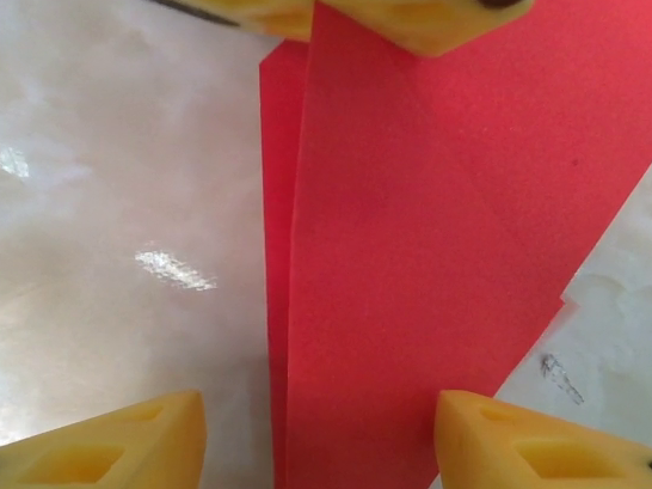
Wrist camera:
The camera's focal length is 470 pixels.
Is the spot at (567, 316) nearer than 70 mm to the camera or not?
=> no
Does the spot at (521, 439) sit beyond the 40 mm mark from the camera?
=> yes
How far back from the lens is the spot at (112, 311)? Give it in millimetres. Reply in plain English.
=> Seen from the camera, the spot at (112, 311) lies at a depth of 104 mm.
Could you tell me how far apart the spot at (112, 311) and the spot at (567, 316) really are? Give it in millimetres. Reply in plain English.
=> A string stretched from the spot at (112, 311) to the spot at (567, 316) would measure 113 mm.
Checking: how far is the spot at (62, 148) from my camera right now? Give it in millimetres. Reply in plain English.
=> By my estimate, the spot at (62, 148) is 106 mm from the camera.
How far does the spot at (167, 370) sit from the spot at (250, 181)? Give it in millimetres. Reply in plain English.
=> Going straight from the spot at (250, 181) to the spot at (167, 370) covers 47 mm.
